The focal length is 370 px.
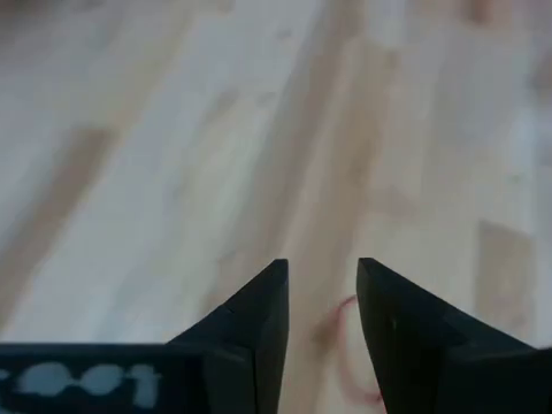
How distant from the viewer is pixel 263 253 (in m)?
0.238

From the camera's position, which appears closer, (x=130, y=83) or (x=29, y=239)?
(x=29, y=239)

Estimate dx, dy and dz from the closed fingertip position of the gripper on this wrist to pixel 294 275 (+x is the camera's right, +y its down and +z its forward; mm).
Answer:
(-3, 23, 125)

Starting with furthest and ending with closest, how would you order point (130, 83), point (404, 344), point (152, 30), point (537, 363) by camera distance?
1. point (152, 30)
2. point (130, 83)
3. point (404, 344)
4. point (537, 363)

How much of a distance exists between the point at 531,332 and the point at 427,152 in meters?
0.148

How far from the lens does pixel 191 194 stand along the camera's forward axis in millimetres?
248

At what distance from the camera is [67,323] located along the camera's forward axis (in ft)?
0.673

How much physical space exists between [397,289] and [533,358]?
0.141ft

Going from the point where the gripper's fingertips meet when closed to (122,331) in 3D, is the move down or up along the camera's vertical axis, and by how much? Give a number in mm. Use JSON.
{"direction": "down", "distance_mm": 48}

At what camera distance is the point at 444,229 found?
0.264 metres

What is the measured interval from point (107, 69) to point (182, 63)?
0.178 ft

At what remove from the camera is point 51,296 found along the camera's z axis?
210mm

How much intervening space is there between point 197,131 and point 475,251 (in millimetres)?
217

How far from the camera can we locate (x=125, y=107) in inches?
10.60

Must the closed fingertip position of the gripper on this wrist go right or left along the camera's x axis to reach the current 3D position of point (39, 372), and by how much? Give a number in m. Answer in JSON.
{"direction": "left", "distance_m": 0.038}

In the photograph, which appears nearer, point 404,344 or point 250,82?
point 404,344

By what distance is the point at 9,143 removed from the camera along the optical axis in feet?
0.804

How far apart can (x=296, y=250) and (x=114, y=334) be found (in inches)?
4.53

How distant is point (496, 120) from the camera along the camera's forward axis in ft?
1.050

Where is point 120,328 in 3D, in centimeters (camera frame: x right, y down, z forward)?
(-8.5, 6.7, 20.7)

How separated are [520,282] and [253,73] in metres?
0.255

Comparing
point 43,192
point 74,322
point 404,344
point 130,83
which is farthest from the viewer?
point 130,83

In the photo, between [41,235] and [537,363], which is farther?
[41,235]

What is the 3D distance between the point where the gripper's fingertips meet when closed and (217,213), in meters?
0.147

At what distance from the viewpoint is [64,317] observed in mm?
206

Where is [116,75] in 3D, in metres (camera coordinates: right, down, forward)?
(-0.117, -0.097, 0.280)

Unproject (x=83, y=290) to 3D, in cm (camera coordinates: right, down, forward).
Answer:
(-10.8, 4.7, 21.3)
